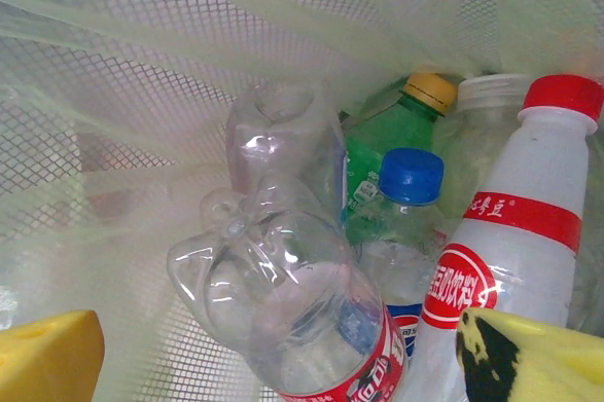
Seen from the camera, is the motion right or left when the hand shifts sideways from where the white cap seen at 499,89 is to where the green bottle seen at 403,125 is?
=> left
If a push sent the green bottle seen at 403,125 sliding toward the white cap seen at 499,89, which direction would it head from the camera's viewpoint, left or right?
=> right
